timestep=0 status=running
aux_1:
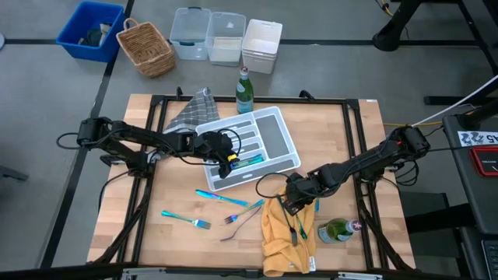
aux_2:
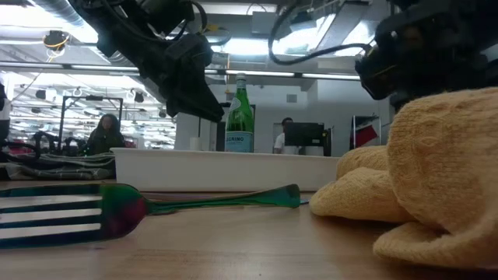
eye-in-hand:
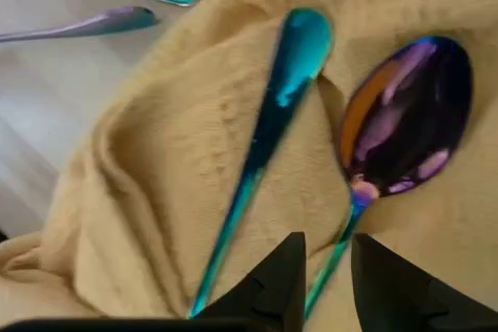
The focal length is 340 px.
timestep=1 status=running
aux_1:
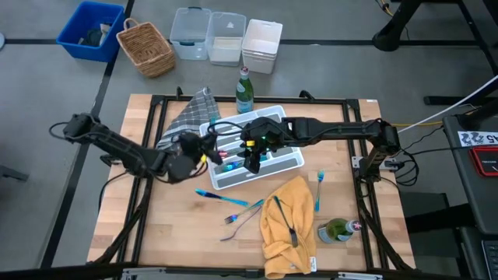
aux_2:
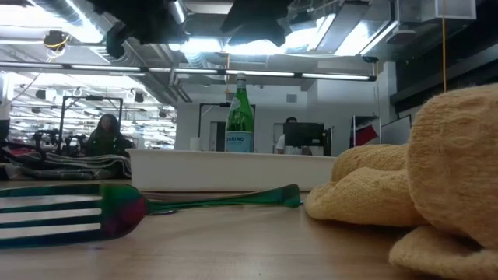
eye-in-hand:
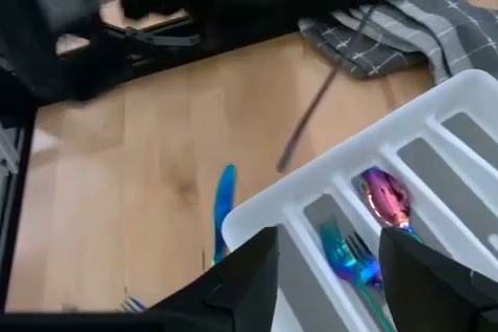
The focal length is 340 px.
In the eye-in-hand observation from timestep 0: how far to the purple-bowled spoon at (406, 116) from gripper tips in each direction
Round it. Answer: Right by 3 cm, up by 4 cm and forward by 3 cm
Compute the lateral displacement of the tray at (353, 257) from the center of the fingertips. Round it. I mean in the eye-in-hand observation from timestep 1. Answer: Right by 4 cm
